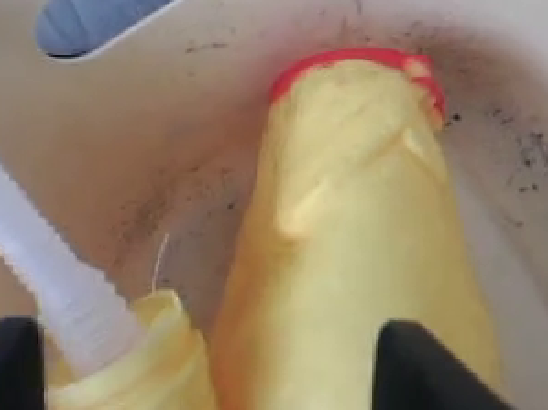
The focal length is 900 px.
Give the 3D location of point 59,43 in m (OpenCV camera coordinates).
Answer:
(-0.054, -0.040, 0.220)

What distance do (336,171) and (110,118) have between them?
68 millimetres

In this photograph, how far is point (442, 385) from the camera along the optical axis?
0.100 m

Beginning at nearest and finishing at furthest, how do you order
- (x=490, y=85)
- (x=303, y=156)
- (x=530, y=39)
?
(x=303, y=156)
(x=530, y=39)
(x=490, y=85)

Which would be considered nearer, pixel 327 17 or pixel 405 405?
pixel 405 405

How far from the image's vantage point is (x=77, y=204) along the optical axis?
0.255 meters

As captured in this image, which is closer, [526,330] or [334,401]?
[334,401]

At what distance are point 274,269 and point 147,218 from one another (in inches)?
3.75

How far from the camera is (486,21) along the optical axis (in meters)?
0.266

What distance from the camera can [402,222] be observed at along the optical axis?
205 millimetres

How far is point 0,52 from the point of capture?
198mm

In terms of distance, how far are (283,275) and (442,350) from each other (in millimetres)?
99

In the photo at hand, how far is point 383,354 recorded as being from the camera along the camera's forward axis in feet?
0.370

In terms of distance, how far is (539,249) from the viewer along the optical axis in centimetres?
27.8

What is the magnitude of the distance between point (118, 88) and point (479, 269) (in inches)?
4.85

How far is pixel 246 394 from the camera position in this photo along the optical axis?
0.206 metres

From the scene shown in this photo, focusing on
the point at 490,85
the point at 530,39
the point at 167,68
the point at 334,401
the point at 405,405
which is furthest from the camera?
the point at 490,85

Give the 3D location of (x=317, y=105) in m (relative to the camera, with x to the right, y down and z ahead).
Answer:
(0.011, -0.025, 0.228)

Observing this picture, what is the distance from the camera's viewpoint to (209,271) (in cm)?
29.6

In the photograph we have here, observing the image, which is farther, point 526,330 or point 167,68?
point 526,330

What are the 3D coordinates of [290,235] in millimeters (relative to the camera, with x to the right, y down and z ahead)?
(4, 7, 209)

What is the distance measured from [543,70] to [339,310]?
0.386ft

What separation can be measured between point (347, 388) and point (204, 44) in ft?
0.329
